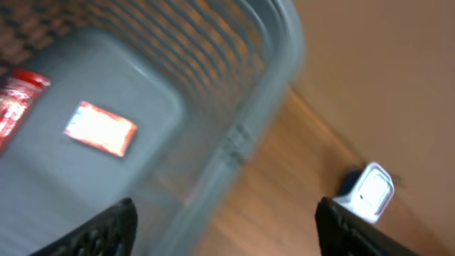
Question: Could you tell me whether the red packet near (97, 127) would fit into a gap 10 centimetres wide? Reply YES or NO.
Answer: YES.

